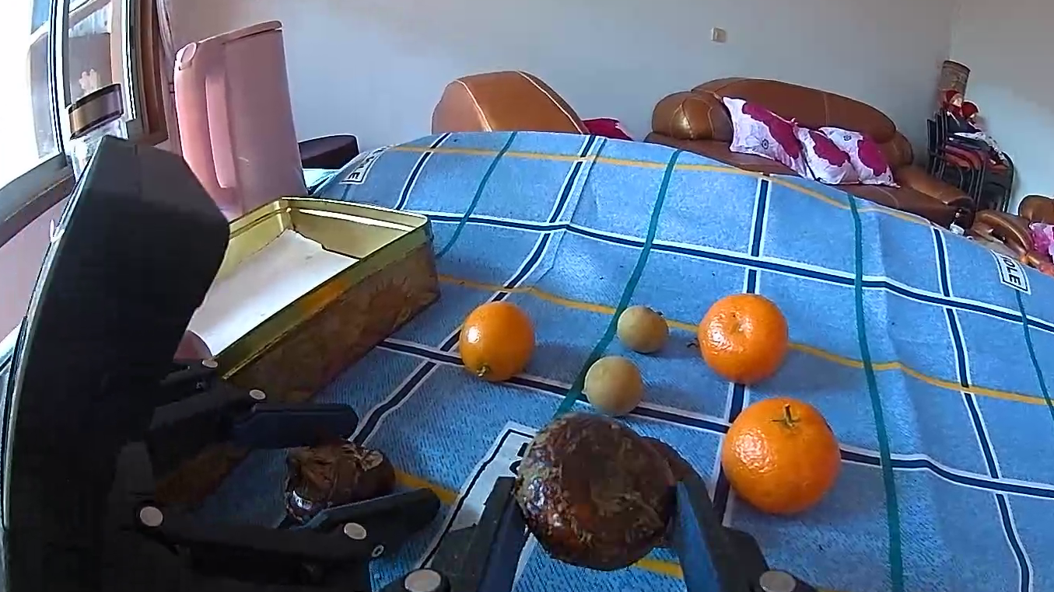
Taking the top-left corner as the origin, which would have the maximum y pixel coordinate, the dark brown round fruit near [596, 500] or the pale round fruit near [613, 381]?
Answer: the dark brown round fruit
A robot must reject the incorrect claim about distance to the camera. Which does it reject: the dark brown round fruit near [596, 500] is nearer or the small orange near [782, 451] is nearer?
Answer: the small orange is nearer
If you widened the canvas to add room next to the small orange near [782, 451] on the side away from the dark brown round fruit near [596, 500], which edge would you extend, right or left?
Answer: right
Pushing the small orange near [782, 451] from its right side in the image, would it travel toward the edge or the middle of the photo?
Answer: the middle
If the dark brown round fruit near [596, 500] gets picked up only if it is not closer to the camera than the small orange near [782, 451], does the dark brown round fruit near [596, 500] get picked up?
Answer: no
